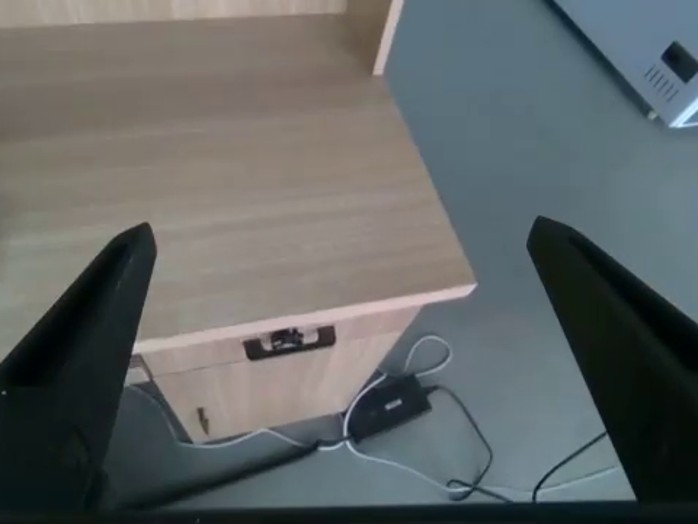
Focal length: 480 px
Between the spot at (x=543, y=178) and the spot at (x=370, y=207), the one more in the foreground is the spot at (x=370, y=207).
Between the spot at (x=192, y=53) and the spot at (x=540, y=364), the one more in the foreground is the spot at (x=192, y=53).
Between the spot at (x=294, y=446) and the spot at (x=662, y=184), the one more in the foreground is the spot at (x=294, y=446).
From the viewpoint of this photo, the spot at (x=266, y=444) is 101.7 centimetres away.
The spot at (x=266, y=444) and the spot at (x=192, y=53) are 78.7 centimetres apart.
